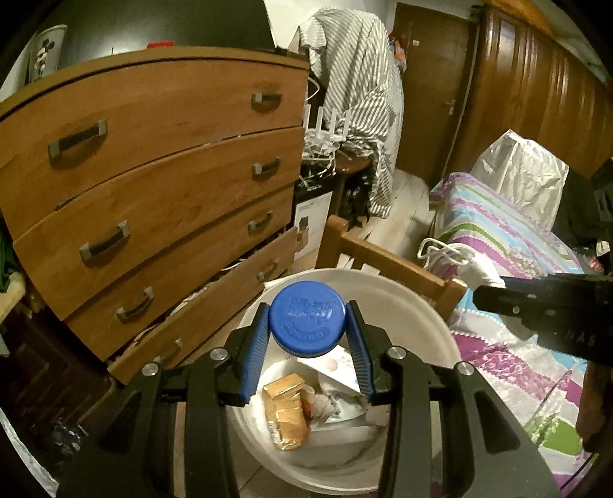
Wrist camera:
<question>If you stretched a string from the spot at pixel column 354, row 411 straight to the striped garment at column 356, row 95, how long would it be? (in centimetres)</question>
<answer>about 133.6 cm</answer>
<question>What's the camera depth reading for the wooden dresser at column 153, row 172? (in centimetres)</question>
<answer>about 33.9 cm</answer>
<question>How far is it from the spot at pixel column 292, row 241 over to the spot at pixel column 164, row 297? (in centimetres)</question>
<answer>about 54.9 cm</answer>
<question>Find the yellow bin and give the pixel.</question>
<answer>not in this picture</answer>
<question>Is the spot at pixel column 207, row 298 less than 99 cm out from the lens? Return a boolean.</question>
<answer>true</answer>
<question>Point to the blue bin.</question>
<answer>not found</answer>
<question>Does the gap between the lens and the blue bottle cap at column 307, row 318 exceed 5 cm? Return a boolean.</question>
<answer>true</answer>
